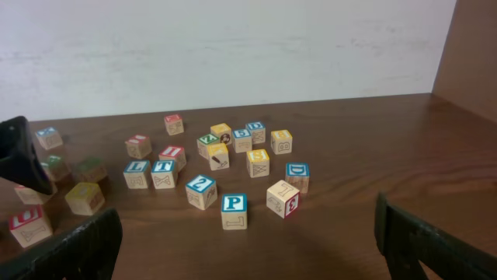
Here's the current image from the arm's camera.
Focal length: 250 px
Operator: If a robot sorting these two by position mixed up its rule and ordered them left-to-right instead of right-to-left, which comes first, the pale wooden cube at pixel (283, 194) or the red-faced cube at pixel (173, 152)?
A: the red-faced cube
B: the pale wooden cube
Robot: A
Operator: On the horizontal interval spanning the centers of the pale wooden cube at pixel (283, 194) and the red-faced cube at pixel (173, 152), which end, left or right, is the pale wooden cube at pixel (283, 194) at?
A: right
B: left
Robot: A
